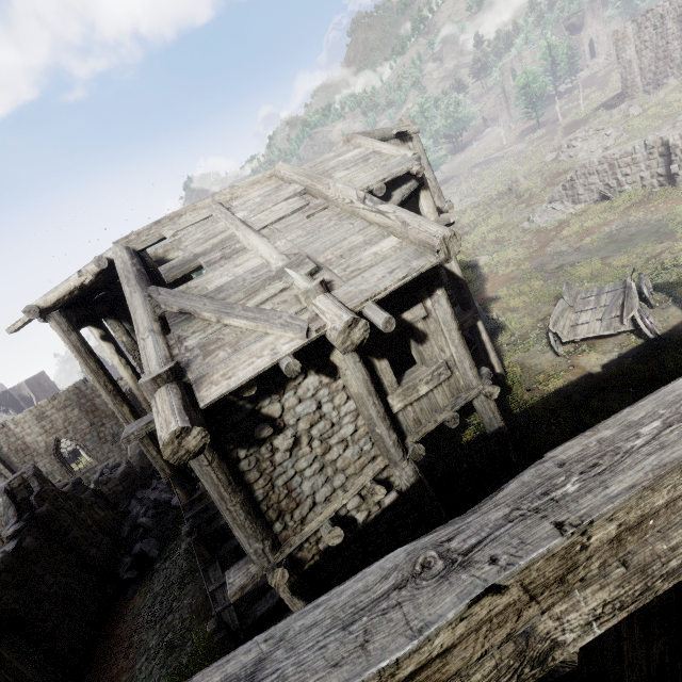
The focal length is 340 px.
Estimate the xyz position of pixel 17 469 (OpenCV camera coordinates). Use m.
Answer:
(-23.33, 9.26, 24.59)

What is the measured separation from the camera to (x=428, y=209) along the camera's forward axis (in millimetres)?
8875

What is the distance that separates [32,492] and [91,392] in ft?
48.4

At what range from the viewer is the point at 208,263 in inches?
274

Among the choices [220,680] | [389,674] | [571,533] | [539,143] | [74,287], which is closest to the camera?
[389,674]

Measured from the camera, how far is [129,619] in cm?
1145

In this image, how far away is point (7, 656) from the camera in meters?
9.12

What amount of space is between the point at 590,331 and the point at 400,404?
22.6 feet

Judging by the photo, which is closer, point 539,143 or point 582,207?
point 582,207

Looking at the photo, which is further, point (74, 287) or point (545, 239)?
point (545, 239)

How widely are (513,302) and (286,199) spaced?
1170 cm

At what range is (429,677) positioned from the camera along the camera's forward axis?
1451 mm

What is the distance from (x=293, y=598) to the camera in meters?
5.51

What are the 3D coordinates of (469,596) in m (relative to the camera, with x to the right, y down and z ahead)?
(0.53, 1.05, 1.41)

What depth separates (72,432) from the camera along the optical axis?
25.4 m

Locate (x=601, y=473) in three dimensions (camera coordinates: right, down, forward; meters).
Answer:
(1.26, 0.64, 1.65)

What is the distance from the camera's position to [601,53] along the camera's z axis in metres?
74.3

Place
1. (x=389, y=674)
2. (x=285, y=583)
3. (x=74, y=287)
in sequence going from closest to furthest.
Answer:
(x=389, y=674) < (x=285, y=583) < (x=74, y=287)

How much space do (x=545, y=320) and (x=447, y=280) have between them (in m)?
10.5

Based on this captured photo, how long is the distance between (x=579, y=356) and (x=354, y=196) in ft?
26.8

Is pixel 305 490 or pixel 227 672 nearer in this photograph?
pixel 227 672

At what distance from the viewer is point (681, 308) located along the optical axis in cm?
934

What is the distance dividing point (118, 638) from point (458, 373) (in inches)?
536
